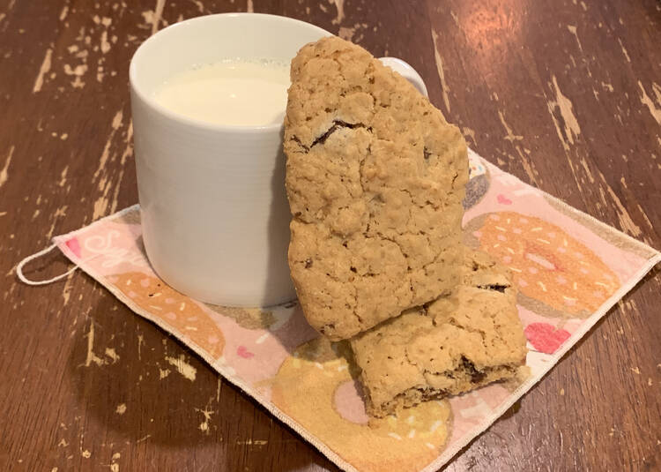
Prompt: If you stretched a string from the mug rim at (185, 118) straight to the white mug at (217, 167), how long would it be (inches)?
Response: 1 in

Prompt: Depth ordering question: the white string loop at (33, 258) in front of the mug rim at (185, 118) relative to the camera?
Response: no

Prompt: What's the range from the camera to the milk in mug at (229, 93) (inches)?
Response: 17 in

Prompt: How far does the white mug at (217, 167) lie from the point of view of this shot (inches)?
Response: 16 in

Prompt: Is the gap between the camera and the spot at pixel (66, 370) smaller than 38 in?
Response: yes

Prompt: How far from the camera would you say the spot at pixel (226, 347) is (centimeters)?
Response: 42 cm

